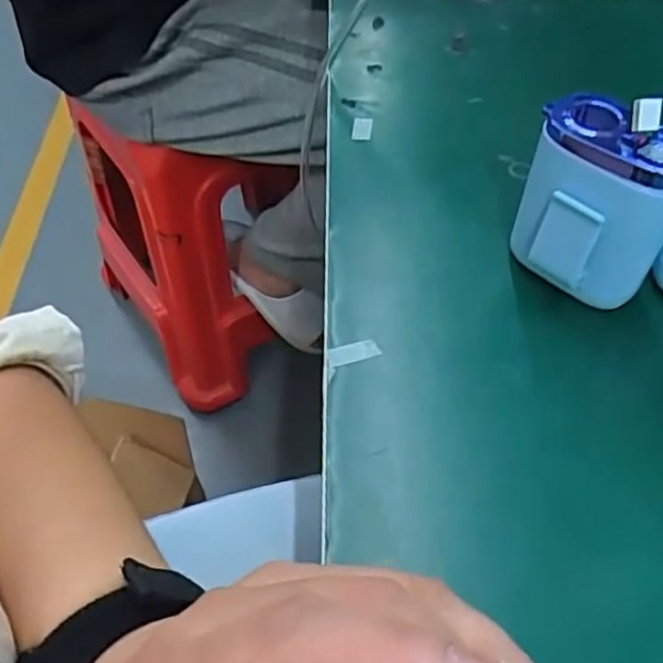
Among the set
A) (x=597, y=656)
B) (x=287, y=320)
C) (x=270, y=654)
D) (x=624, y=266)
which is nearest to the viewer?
(x=270, y=654)

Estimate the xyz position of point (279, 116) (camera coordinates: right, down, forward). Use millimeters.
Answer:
(-54, -226, 732)

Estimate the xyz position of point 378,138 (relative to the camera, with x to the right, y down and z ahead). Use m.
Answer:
(0.029, -0.119, 0.426)

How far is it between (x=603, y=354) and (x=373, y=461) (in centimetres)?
12.5

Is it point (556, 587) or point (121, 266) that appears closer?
point (556, 587)

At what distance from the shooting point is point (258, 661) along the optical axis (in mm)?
130

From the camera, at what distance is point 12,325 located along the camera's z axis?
332 millimetres

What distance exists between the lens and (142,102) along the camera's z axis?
762 mm

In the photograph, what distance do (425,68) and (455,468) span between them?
29.9cm

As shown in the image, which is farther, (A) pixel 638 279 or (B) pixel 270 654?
(A) pixel 638 279

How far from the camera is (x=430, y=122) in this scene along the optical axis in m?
0.43

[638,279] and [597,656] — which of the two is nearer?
[597,656]

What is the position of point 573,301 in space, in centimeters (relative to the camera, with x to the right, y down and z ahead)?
(12.2, -1.5, 34.1)

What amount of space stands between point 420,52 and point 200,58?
31.3 cm

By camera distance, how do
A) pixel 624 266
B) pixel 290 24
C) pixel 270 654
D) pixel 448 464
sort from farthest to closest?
1. pixel 290 24
2. pixel 624 266
3. pixel 448 464
4. pixel 270 654

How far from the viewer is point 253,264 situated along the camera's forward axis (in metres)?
1.04

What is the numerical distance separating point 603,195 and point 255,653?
235mm

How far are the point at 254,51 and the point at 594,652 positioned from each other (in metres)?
0.63

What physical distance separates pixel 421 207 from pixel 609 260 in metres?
0.11

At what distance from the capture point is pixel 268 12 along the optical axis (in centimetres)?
70.8

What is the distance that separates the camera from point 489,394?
30.2 cm

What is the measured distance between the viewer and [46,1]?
737 mm

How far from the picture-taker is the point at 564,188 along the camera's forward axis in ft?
0.98
